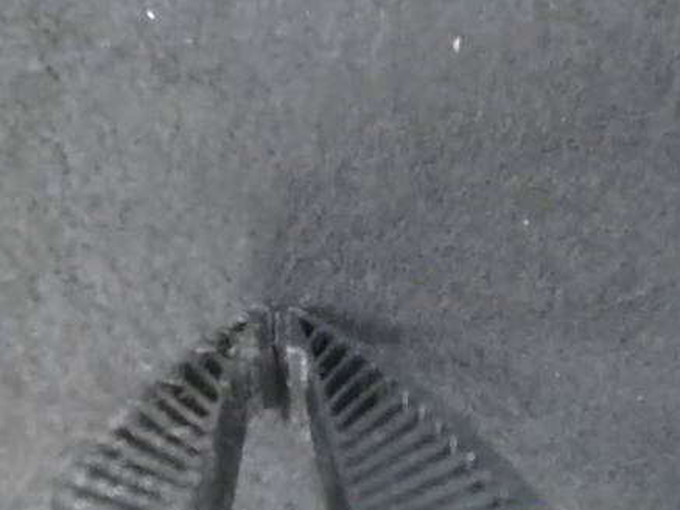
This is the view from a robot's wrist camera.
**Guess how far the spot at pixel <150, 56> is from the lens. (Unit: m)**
0.114

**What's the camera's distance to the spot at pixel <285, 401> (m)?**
0.124

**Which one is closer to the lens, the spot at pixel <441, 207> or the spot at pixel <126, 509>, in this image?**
spot at pixel <126, 509>

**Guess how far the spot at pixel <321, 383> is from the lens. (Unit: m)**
0.105

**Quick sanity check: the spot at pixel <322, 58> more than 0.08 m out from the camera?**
Yep.

